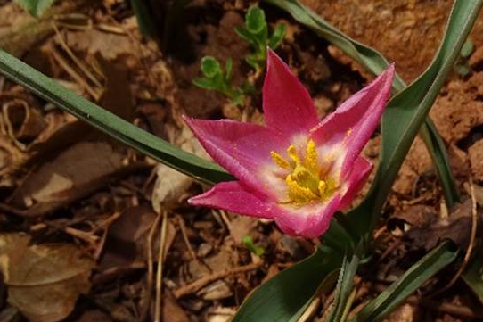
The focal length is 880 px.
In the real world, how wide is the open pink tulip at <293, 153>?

6.4 cm

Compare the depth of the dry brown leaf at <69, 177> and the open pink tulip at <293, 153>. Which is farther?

The dry brown leaf

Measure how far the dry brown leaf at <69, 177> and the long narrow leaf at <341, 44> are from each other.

12.3 cm

